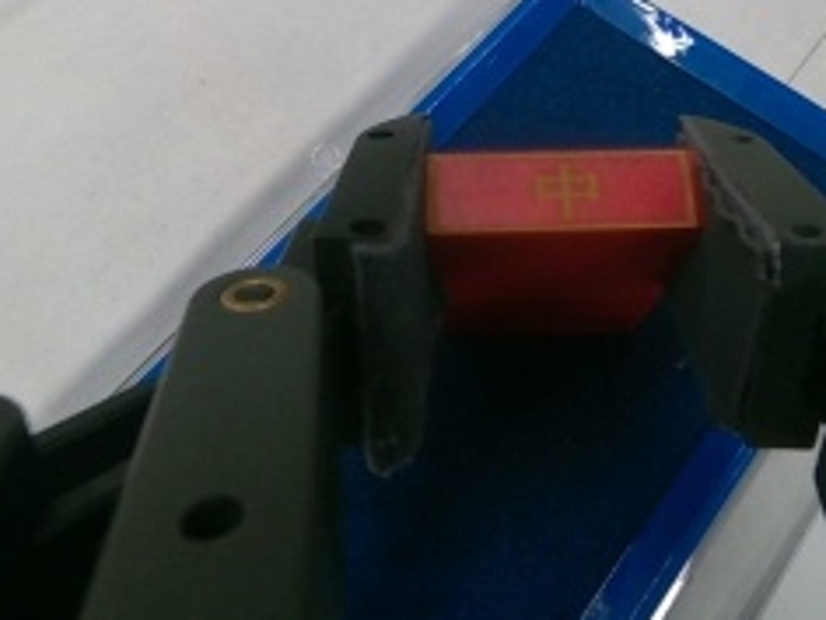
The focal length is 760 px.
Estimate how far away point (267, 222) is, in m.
0.149
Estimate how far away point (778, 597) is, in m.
0.121
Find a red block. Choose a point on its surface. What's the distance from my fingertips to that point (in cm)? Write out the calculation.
Where the fingertips would meet: pixel (534, 219), depth ≈ 10.8 cm
Red block: pixel (565, 229), depth ≈ 7.9 cm
Ahead = object depth − fingertip depth = 7.9 − 10.8 = -2.9 cm
Right of the fingertips ≈ 0.2 cm
Down from the fingertips ≈ 0.2 cm
Distance = √(ahead² + right² + down²) = √((-2.9)² + 0.2² + 0.2²) = 2.9 cm
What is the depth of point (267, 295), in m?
0.073
